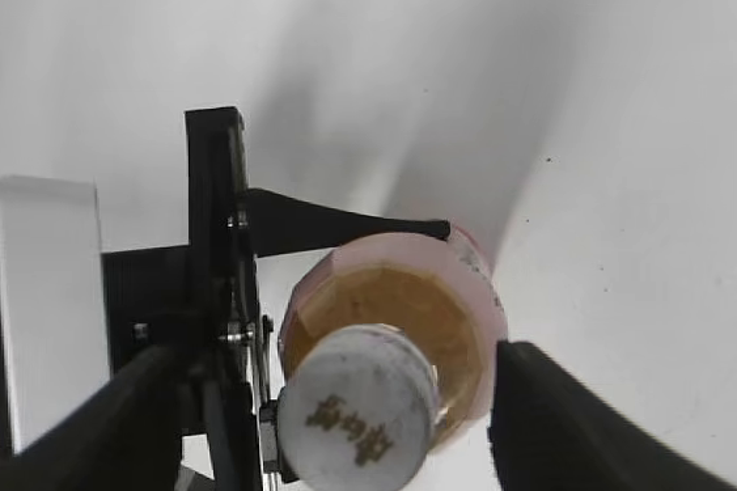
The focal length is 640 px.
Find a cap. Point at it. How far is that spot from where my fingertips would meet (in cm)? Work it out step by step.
Where the fingertips would meet: pixel (338, 392), depth ≈ 12.1 cm
Cap: pixel (360, 414), depth ≈ 11.6 cm
Ahead = object depth - fingertip depth = 11.6 - 12.1 = -0.5 cm
Right of the fingertips ≈ 0.4 cm
Down from the fingertips ≈ 0.3 cm
Total distance = sqrt(ahead^2 + right^2 + down^2) = sqrt((-0.5)^2 + 0.4^2 + 0.3^2) = 0.7 cm
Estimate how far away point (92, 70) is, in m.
0.350
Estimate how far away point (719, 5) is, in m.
0.290
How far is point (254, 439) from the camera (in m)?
0.226
